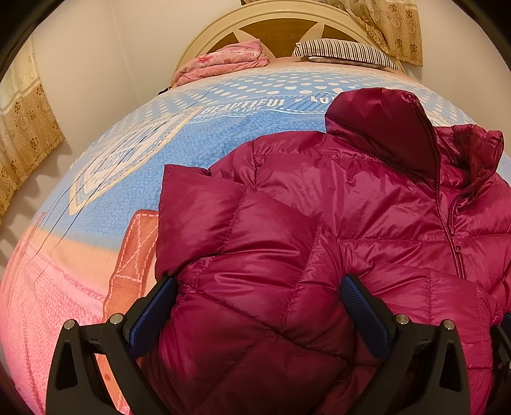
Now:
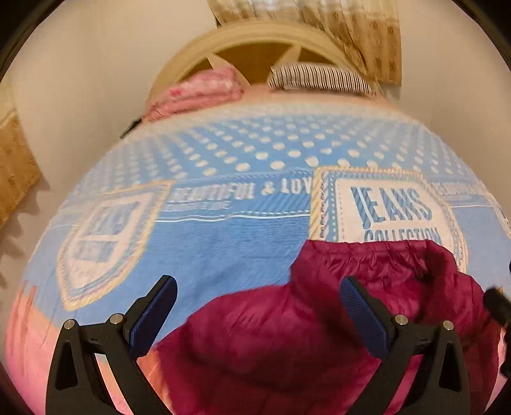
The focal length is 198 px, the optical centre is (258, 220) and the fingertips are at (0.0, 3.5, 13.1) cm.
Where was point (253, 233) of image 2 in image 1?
[286, 118]
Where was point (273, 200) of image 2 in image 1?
[304, 104]
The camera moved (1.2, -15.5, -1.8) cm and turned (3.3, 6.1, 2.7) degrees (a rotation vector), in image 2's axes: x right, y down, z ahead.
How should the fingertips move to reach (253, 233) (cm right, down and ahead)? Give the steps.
Same point in image 1: (286, 118)
Lens distortion: too large to triangulate
Depth by eye ≈ 29.0 cm
Right of the camera = (x - centre x) · depth / focal length = (253 - 258) · 29.0 / 198 = -0.7 cm
Down from the camera = (y - centre y) · depth / focal length = (233 - 220) · 29.0 / 198 = 1.9 cm
From the fingertips = (right, down, depth) - fingertips = (-0.7, 1.9, 29.0) - (0.0, 3.5, 13.1) = (-0.7, -1.6, 15.9) cm
Would the fingertips close on that exact spot? no
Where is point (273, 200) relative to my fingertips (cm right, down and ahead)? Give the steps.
Same point in image 1: (304, 104)
Lens distortion: too large to triangulate
Depth by eye ≈ 33.6 cm
Right of the camera ≈ 2.7 cm
Down from the camera ≈ -3.5 cm
From the fingertips = (right, down, depth) - fingertips = (2.7, -3.5, 33.6) - (0.0, 3.5, 13.1) = (2.7, -7.0, 20.5) cm
Would the fingertips close on that exact spot? no
